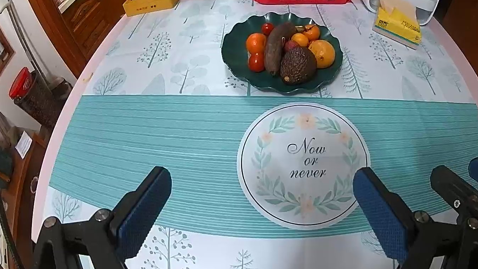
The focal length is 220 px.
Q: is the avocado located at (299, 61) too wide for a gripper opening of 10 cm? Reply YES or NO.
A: NO
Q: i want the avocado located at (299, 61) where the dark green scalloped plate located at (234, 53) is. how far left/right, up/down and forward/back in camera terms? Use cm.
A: left by 11.6 cm, then up by 3.3 cm, then forward by 7.9 cm
